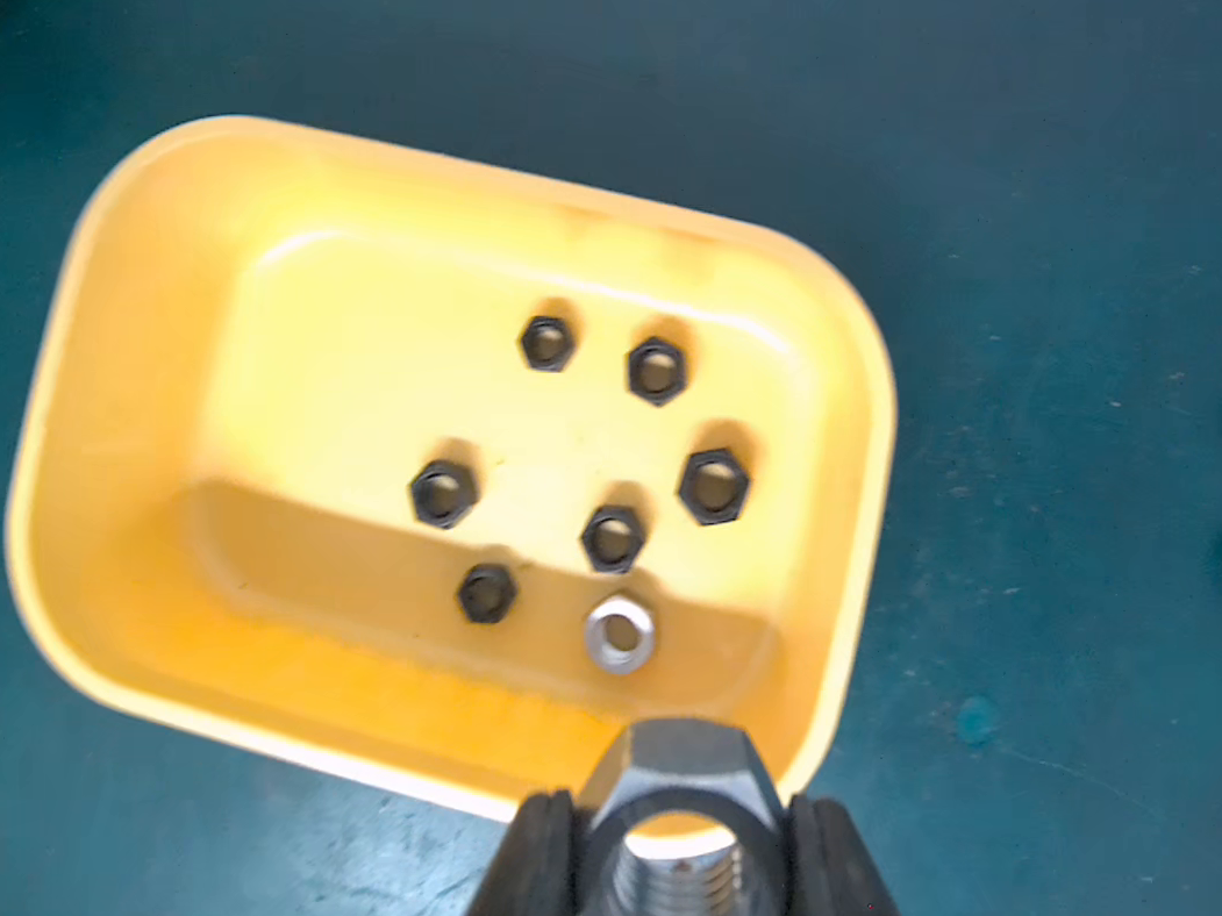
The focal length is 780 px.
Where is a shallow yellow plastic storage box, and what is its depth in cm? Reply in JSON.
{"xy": [302, 285], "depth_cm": 29.4}
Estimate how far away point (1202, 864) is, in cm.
26.2
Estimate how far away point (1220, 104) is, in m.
0.279
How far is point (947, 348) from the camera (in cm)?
28.1
